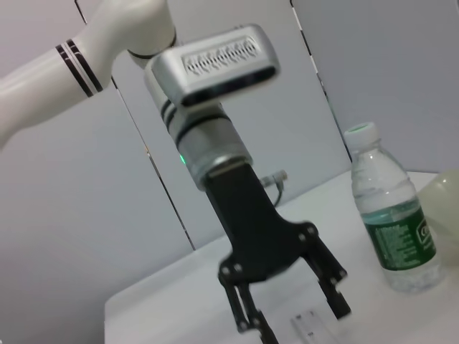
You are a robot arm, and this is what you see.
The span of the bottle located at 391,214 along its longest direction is 18.0 centimetres.
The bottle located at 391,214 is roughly 5.9 centimetres across.
